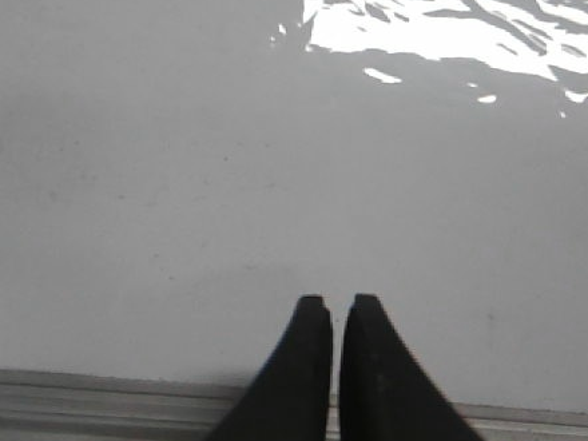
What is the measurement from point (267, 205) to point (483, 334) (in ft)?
0.187

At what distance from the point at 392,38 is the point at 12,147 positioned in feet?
0.294

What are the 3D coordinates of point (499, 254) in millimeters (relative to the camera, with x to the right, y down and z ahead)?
(48, 8, 152)

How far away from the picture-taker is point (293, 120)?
0.495 feet

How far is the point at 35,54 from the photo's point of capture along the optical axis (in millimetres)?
147

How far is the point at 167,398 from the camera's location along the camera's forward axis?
0.457 ft

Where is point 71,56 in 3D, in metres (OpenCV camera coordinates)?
(-0.049, -0.036, 0.148)

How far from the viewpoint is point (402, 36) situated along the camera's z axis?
0.158 m

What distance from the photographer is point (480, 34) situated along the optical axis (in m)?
0.161

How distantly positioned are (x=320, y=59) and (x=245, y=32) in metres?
0.019

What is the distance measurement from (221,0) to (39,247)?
0.068 meters

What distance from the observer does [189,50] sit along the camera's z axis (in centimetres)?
15.0

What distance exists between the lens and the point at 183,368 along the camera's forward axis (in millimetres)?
145

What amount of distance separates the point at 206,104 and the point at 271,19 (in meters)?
0.026

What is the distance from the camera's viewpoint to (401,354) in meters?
0.094

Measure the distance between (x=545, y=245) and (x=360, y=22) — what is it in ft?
0.228

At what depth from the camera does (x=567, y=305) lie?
0.152 meters

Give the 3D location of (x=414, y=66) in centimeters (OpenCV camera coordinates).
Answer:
(2.9, -3.8, 15.6)
